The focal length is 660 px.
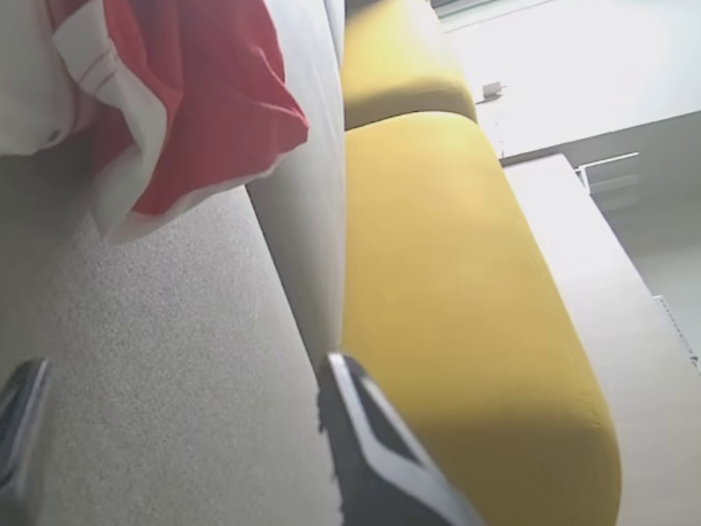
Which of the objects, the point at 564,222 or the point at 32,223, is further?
the point at 564,222

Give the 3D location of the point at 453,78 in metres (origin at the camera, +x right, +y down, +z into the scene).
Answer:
(0.253, -0.480, 1.810)

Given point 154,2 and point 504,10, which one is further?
point 504,10

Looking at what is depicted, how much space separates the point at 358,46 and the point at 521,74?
631 mm

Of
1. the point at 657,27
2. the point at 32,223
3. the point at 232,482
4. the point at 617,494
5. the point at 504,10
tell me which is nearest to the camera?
the point at 32,223

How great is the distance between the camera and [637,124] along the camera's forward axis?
6.512 feet

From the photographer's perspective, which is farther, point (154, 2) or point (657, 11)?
point (657, 11)

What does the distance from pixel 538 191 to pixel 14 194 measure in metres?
1.767

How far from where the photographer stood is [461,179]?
134.5cm

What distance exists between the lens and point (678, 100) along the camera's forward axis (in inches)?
80.62

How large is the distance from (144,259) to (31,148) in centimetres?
9.3

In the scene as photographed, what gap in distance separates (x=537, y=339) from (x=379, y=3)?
1.862 m

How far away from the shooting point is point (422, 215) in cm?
124.0

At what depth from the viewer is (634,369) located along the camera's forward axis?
129.8 cm

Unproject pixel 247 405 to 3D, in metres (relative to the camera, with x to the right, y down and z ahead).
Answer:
(-0.057, 0.080, 0.364)

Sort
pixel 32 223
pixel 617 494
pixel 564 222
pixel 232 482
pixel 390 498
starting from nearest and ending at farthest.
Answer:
pixel 390 498, pixel 32 223, pixel 232 482, pixel 617 494, pixel 564 222

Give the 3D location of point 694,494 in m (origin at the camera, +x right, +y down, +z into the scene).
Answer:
(0.489, 0.337, 1.079)

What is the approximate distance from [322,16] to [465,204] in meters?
0.532

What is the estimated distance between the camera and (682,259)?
190.0 cm

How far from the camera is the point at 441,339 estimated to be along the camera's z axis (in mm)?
959

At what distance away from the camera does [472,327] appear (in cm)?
97.3

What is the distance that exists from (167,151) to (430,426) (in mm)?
685

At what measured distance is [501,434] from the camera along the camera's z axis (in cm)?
84.7
